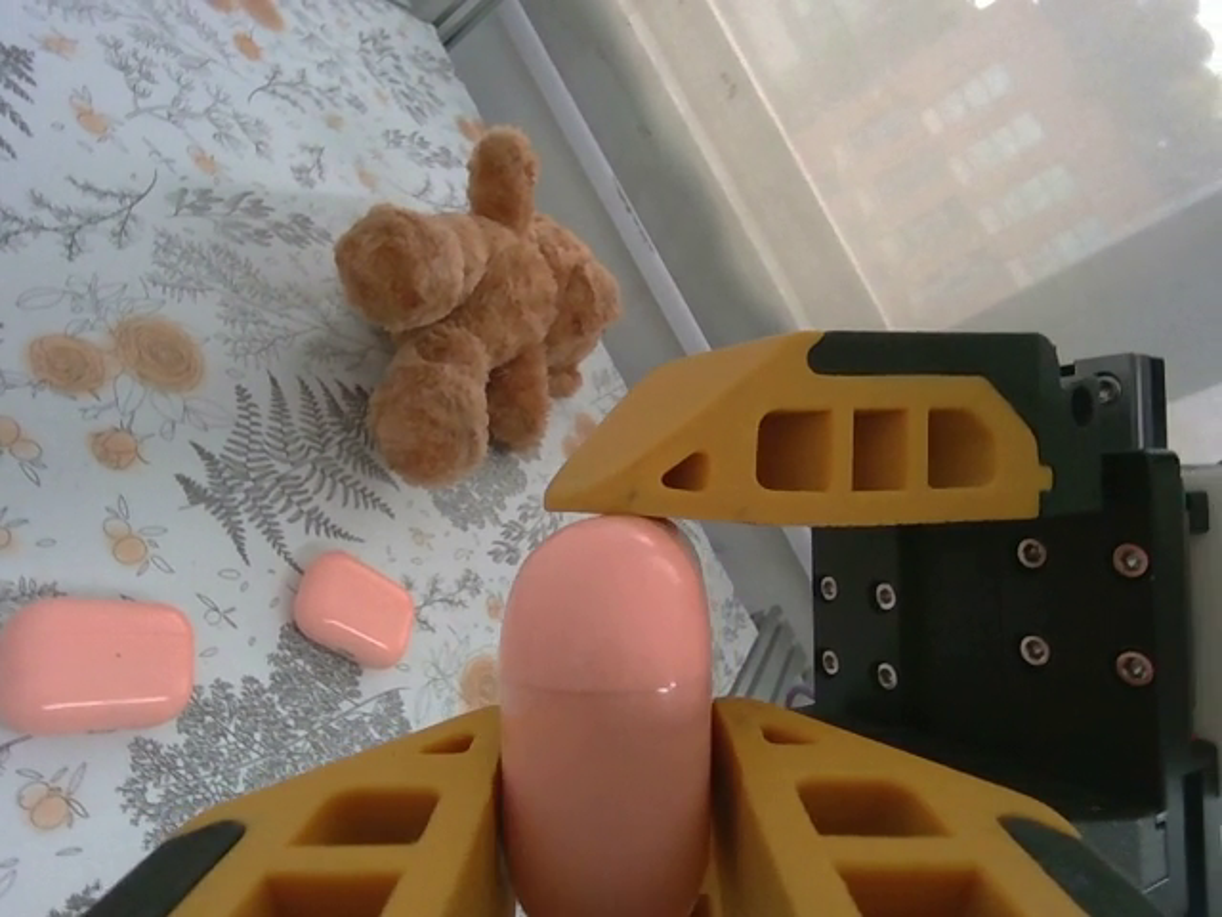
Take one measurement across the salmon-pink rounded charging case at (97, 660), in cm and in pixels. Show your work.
Real size ≈ 4.3 cm
Opposite edges: (97, 600), (97, 730)
Apparent size = 730 - 600 = 130 px
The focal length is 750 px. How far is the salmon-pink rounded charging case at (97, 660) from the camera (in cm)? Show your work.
Distance from the camera = focal length × real size / apparent size = 750 × 4.3 / 130 = 24.8 cm
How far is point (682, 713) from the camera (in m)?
0.072
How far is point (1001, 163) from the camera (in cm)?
69.3
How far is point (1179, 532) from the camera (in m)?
0.111
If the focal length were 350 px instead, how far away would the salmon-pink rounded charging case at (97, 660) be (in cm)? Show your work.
Distance from the camera = focal length × real size / apparent size = 350 × 4.3 / 130 = 11.6 cm
